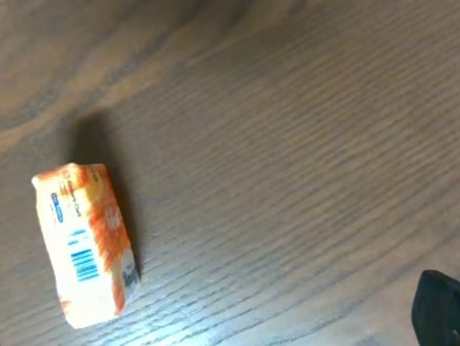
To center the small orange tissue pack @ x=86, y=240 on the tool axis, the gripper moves 4.4 cm to the left and 4.9 cm down.
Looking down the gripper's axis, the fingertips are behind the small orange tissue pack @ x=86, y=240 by 9.7 cm.
